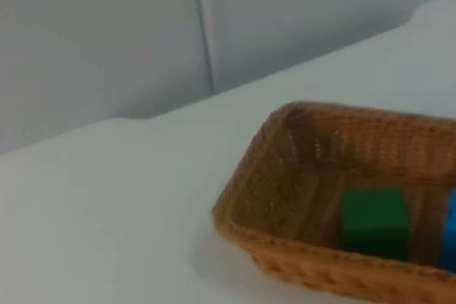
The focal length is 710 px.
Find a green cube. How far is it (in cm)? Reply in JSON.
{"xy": [375, 224], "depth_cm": 54.0}
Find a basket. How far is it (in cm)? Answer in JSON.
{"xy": [313, 151], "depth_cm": 67.1}
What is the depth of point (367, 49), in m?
0.85
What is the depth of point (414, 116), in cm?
63.0
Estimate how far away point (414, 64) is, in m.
0.81
